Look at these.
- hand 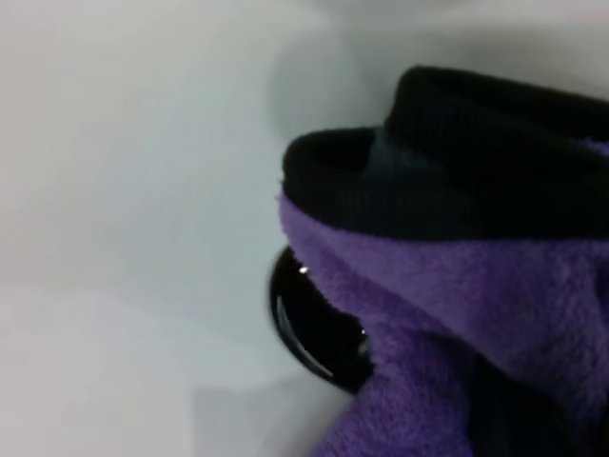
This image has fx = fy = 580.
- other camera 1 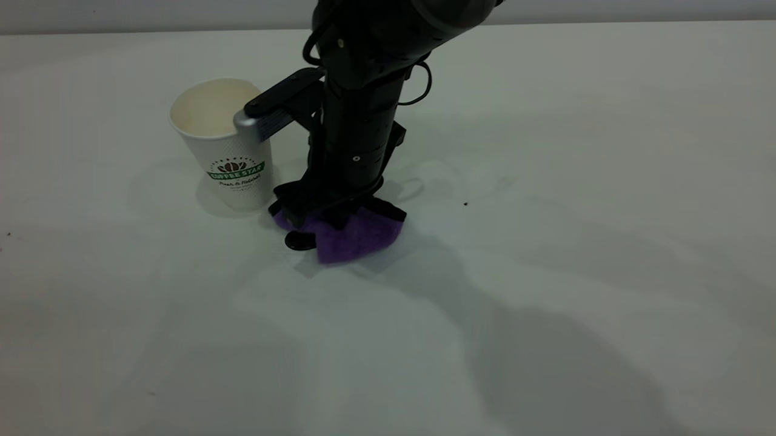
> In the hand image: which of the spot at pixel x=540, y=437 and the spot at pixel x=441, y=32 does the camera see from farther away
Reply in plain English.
The spot at pixel x=441, y=32 lies farther out.
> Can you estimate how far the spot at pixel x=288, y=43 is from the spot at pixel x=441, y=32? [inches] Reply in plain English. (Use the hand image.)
I'd say 1.4 inches.
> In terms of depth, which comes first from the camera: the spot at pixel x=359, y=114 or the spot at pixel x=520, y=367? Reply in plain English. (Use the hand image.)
The spot at pixel x=520, y=367.
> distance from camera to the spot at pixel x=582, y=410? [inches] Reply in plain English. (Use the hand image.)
Depth: 3.5 inches.
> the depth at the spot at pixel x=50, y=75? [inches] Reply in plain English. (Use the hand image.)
Estimated at 5.5 inches.
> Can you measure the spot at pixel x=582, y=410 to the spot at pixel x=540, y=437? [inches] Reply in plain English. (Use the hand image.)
Close to 0.3 inches.
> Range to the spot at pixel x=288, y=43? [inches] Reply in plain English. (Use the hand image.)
Its depth is about 5.3 inches.
